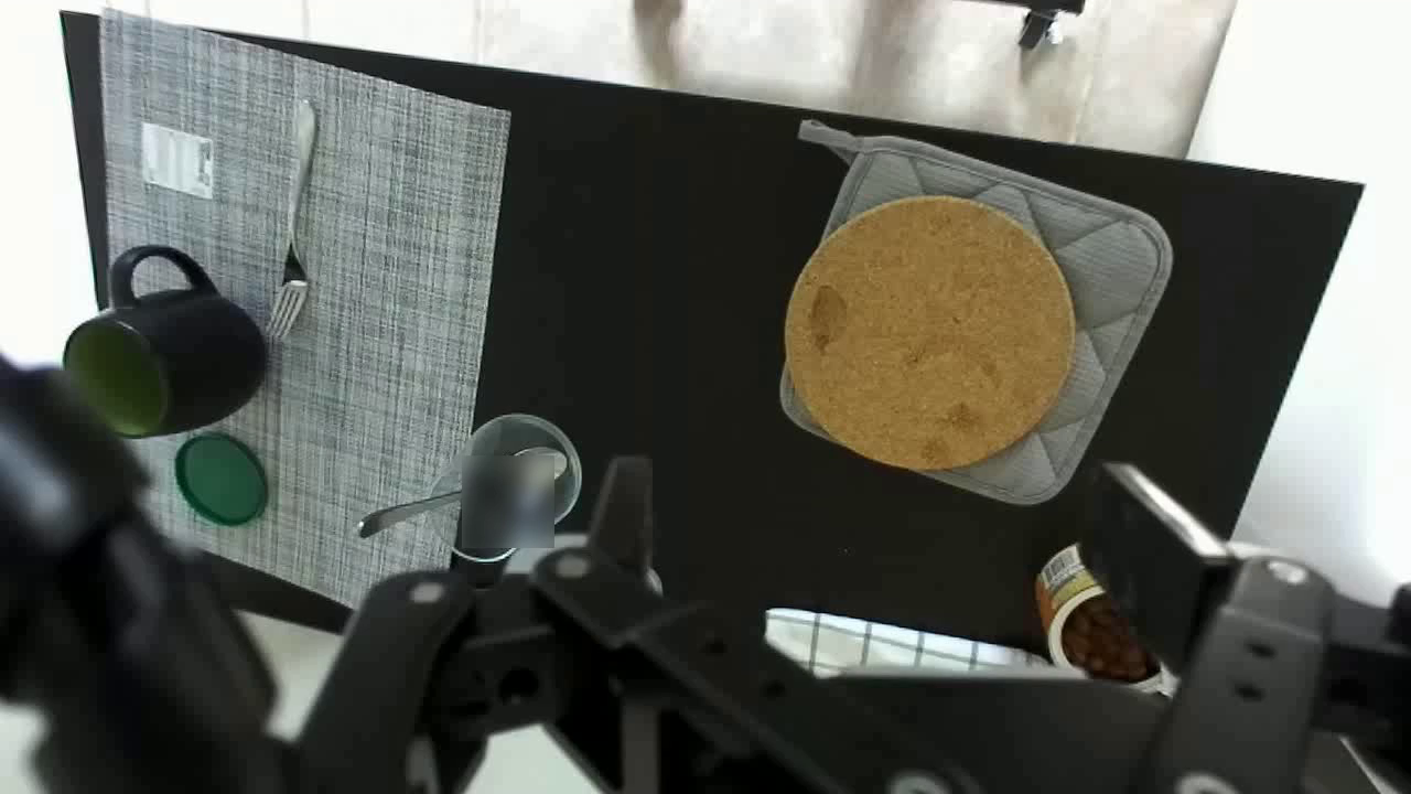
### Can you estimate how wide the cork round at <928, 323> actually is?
Close to 7.1 in.

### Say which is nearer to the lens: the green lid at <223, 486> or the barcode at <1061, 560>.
The closer one is the barcode.

